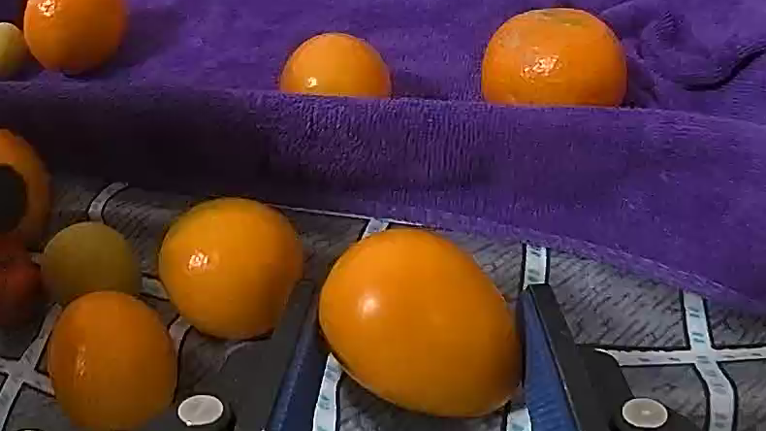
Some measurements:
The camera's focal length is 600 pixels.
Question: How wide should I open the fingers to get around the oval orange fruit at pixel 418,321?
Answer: I'd estimate 1.6 inches.

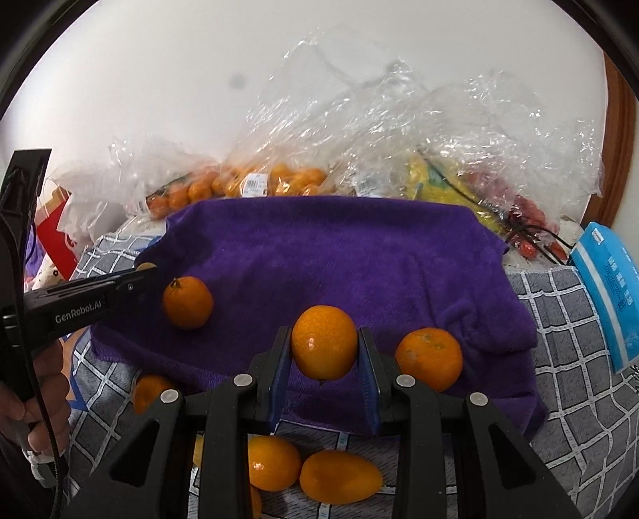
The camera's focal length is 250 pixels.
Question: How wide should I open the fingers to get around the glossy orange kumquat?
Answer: I'd estimate 1.2 inches.

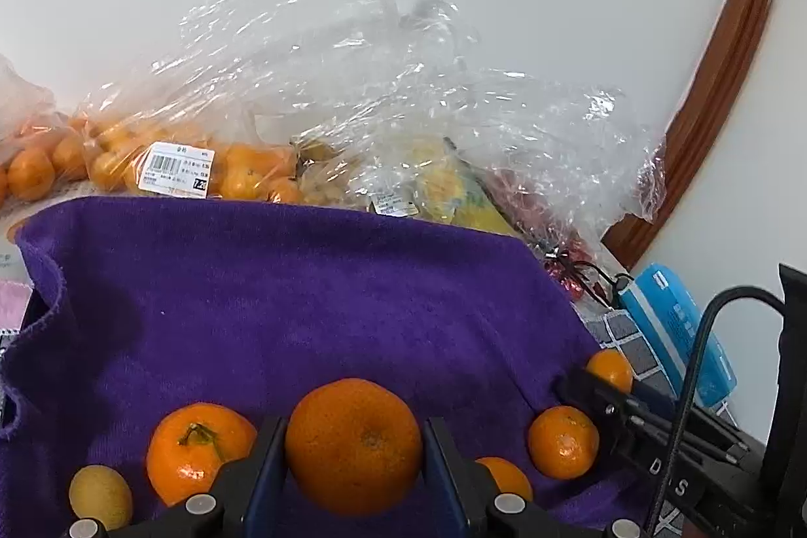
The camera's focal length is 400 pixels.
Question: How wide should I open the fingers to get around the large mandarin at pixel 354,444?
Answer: I'd estimate 1.5 inches.

